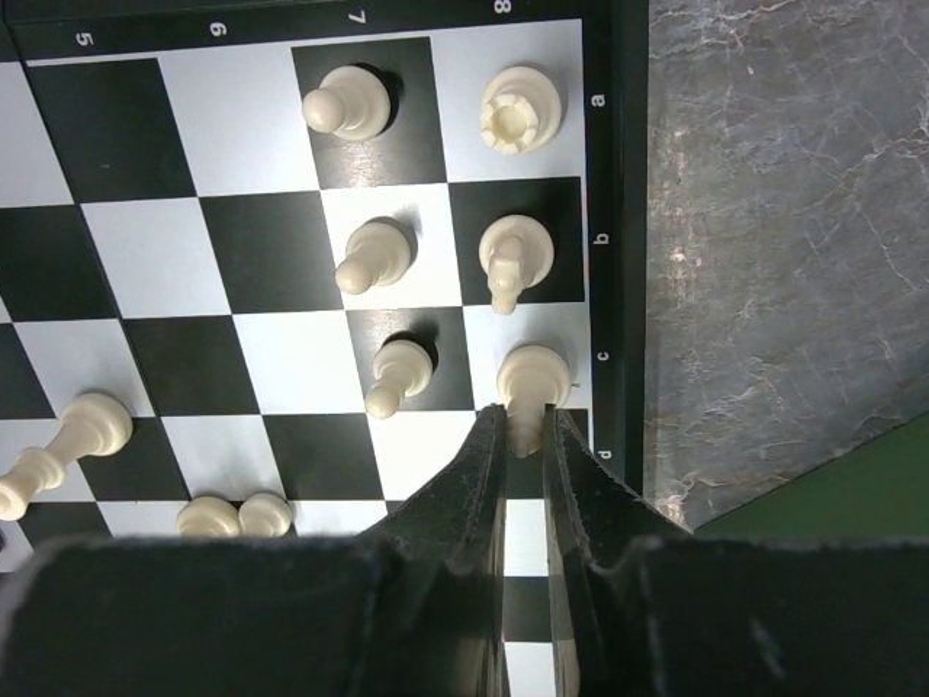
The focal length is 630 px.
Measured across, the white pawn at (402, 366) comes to 13 mm.
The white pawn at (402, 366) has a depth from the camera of 161 mm.
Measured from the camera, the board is 156 mm away.
